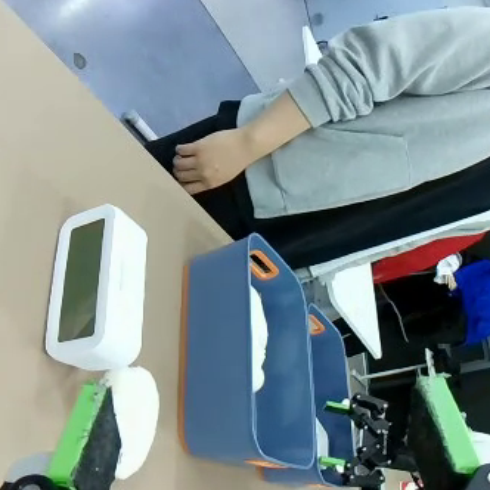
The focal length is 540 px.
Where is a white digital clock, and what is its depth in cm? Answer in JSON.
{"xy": [98, 285], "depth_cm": 41.5}
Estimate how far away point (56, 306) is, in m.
0.43
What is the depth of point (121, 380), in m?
0.45
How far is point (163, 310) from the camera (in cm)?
60.4
